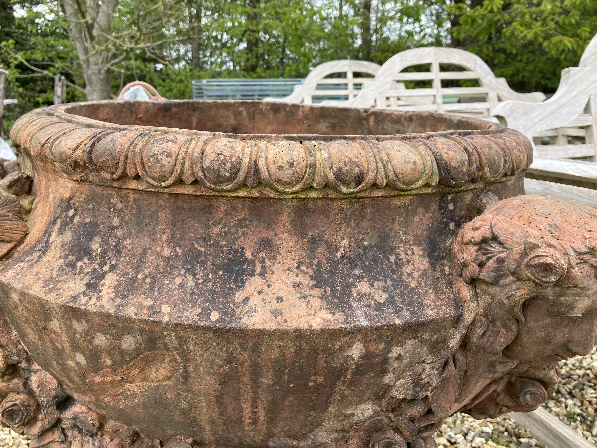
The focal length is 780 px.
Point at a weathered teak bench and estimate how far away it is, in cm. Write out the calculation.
Position in the image: (437, 84)
Edges: (326, 102), (543, 95)
Span in the image = √((543 - 326)² + (102 - 95)²) = 217 px
Real span ≈ 115.0 cm
Depth = focal length · real span / span in the image = 780 · 115.0 / 217 = 413.4 cm
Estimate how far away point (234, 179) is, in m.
2.17
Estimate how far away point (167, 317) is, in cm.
216.0
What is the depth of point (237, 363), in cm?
217.9
